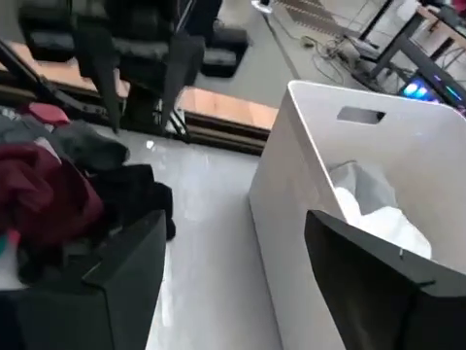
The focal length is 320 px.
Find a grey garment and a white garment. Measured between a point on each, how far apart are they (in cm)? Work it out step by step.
Grey garment: at (356, 176), depth ≈ 45.7 cm
White garment: at (386, 224), depth ≈ 41.4 cm
Difference across the image ≈ 6.6 cm
Depth difference = 45.7 − 41.4 = 4.3 cm
Total distance = √(difference across the image² + depth difference²) = √(6.6² + 4.3²) = 7.9 cm
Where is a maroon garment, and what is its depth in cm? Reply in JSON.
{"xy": [22, 192], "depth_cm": 30.3}
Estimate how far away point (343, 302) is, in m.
0.082
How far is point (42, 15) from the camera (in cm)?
23.9
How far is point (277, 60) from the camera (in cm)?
295.8
